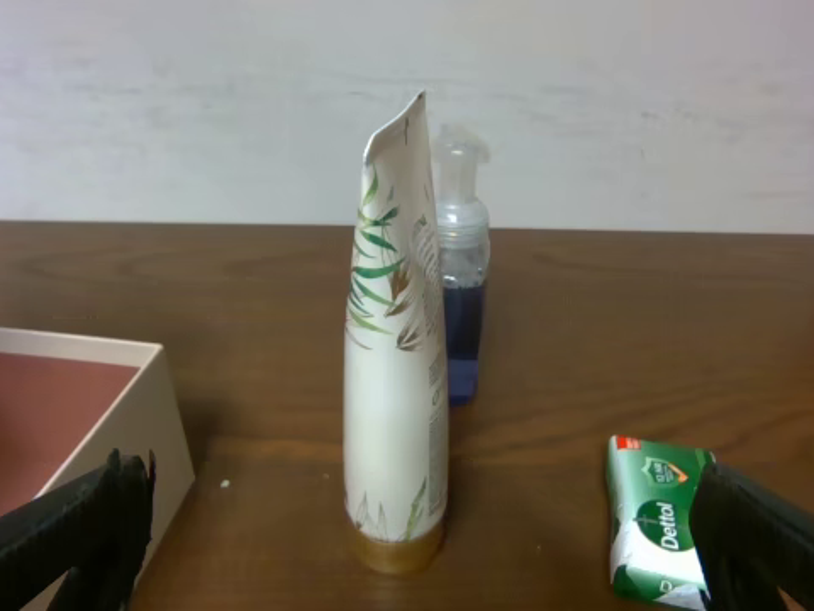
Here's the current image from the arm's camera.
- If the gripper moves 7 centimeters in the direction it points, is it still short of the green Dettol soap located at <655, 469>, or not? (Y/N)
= Y.
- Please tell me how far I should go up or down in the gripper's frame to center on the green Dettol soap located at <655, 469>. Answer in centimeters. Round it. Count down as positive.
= +13
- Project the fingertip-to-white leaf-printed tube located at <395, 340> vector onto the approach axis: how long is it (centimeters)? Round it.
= 10
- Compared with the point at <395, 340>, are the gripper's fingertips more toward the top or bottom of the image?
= Bottom.
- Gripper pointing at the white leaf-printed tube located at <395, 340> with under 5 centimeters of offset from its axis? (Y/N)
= Y.
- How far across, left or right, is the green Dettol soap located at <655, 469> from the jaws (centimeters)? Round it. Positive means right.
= +12
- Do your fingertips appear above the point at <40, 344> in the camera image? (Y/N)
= N.
